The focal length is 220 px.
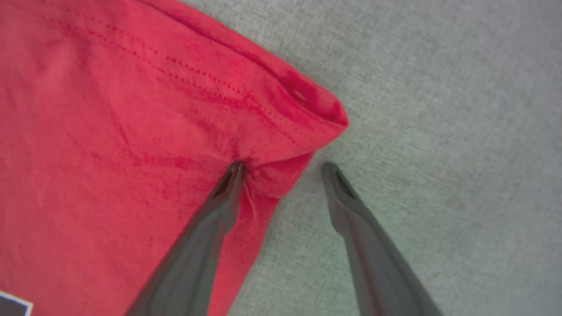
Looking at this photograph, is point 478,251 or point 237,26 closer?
point 237,26

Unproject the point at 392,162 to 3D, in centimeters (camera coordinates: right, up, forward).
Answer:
(5.2, -0.3, 9.8)

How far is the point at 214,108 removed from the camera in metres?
0.095

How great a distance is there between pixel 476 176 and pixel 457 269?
5.5 cm

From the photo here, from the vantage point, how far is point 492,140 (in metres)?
0.095

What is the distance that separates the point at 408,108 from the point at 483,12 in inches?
1.78

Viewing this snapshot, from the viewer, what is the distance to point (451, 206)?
0.342ft

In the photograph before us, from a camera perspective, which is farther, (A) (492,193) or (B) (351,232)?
(A) (492,193)

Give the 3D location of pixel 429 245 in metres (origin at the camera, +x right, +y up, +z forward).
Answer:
(0.079, -0.048, 0.111)

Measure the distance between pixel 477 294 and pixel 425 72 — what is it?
13.3cm

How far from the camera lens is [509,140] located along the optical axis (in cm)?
9.5

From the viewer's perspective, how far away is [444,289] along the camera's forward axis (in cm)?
11.8

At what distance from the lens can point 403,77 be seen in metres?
0.089

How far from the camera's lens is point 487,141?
0.311 ft

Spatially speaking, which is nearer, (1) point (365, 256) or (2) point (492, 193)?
(1) point (365, 256)

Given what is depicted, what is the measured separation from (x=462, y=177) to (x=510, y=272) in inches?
2.88

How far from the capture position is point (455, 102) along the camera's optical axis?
9.1 centimetres

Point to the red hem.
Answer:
(307, 105)
